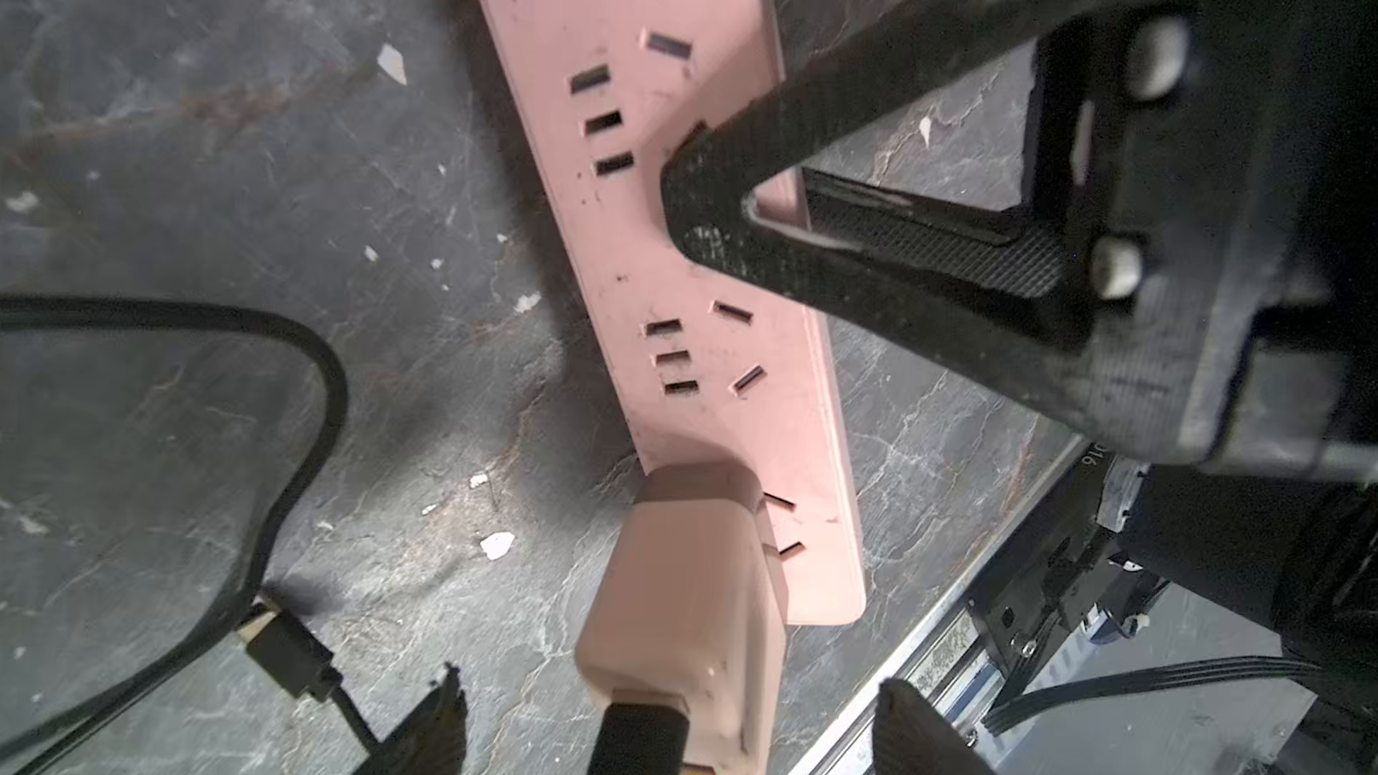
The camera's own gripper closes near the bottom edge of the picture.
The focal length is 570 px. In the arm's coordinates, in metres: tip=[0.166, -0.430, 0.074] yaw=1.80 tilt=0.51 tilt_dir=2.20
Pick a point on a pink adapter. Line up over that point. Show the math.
Pink adapter: pixel (687, 583)
Spot straight below the gripper: (668, 721)
Error right in the picture ≈ 0.007 m
Error up in the picture ≈ 0.018 m
Picture right, in the arm's axes = (cos(yaw), sin(yaw)) = (cos(1.80), sin(1.80)) = (-0.227, 0.974)
Picture up, in the arm's axes = (-sin(yaw), cos(yaw)) = (-0.974, -0.227)
Move = error right × picture right + error up × picture up = 0.007 × (-0.227, 0.974) + 0.018 × (-0.974, -0.227) = (-0.019, 0.003) m
New position = tip + move = (0.166, -0.430) + (-0.019, 0.003) = (0.147, -0.427) m
Distance to move = √((-0.019)² + 0.003²) = 0.019 m
Lined up to begin with (within 0.02 m)? 0.019 < 0.02, so yes
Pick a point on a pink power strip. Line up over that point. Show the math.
Pink power strip: pixel (616, 247)
Spot straight below the gripper: (668, 721)
Error right in the picture ≈ 0.005 m (measured in the arm's xy plane; from this camera angle, the point appears left of the landing spot)
Error up in the picture ≈ 0.072 m
Picture right, in the arm's axes = (cos(yaw), sin(yaw)) = (cos(1.80), sin(1.80)) = (-0.227, 0.974)
Picture up, in the arm's axes = (-sin(yaw), cos(yaw)) = (-0.974, -0.227)
Move = error right × picture right + error up × picture up = 0.005 × (-0.227, 0.974) + 0.072 × (-0.974, -0.227) = (-0.071, -0.011) m
New position = tip + move = (0.166, -0.430) + (-0.071, -0.011) = (0.095, -0.441) m
Distance to move = √((-0.071)² + (-0.011)²) = 0.072 m
Lined up to begin with (within 0.02 m)? 0.072 ≥ 0.02, so no
